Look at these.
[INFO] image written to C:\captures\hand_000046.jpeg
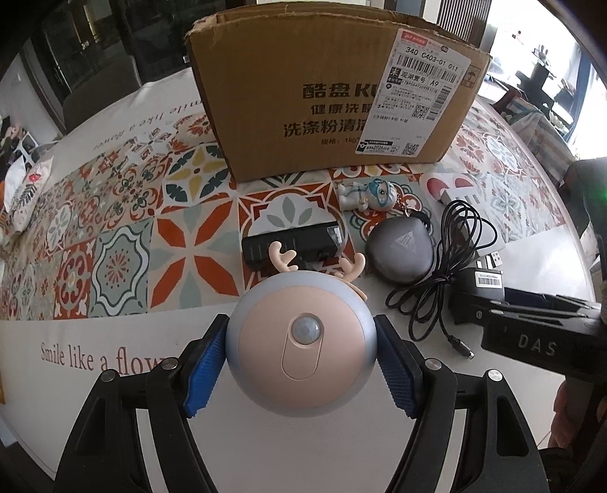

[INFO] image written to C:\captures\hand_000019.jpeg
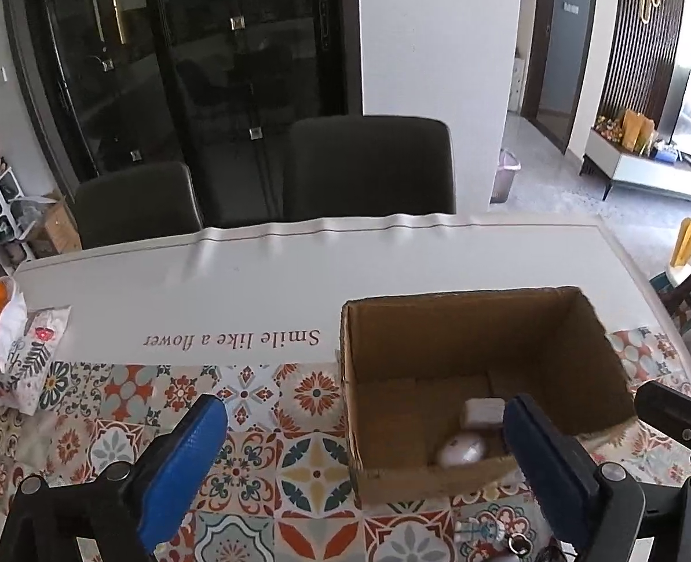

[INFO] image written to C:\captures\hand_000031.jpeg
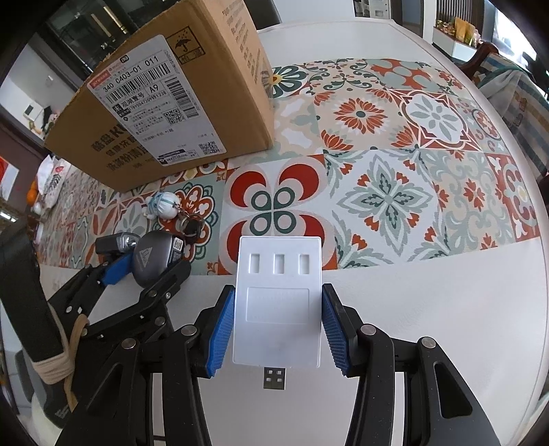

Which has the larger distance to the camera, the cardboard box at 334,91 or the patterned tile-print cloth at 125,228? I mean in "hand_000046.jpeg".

the patterned tile-print cloth

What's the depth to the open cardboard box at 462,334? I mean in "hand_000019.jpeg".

331 mm

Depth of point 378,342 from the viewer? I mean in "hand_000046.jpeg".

100 mm

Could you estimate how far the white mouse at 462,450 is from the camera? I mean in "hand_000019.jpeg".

314 mm

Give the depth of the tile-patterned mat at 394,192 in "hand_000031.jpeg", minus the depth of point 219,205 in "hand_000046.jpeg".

-61 mm

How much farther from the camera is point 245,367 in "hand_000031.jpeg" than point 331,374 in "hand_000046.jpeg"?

51 mm

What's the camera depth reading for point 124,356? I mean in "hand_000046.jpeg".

151 mm

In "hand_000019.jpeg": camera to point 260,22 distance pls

1097 mm

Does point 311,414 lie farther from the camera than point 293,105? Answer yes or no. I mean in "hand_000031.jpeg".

no

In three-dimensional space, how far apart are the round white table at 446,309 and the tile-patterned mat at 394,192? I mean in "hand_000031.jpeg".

99 mm

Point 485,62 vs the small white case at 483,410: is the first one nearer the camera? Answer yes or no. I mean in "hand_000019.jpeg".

no

